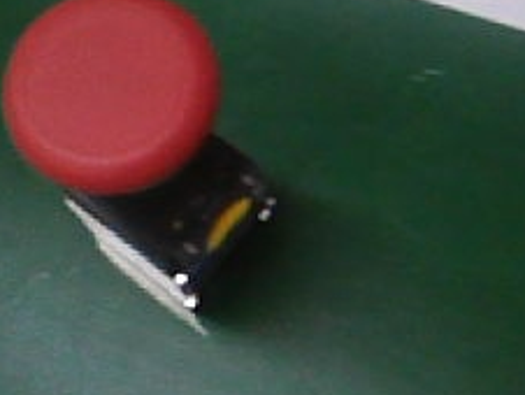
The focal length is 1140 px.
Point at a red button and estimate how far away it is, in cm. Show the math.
Position in the image: (112, 91)
Opposite edges: (3, 91), (219, 91)
Size in pixels = 219 − 3 = 216 px
True size ≈ 3.4 cm
Depth = focal length × true size / size in pixels = 1140 × 3.4 / 216 = 17.9 cm
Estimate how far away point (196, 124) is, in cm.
17.4
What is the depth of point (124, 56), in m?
0.18
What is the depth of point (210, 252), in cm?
21.6
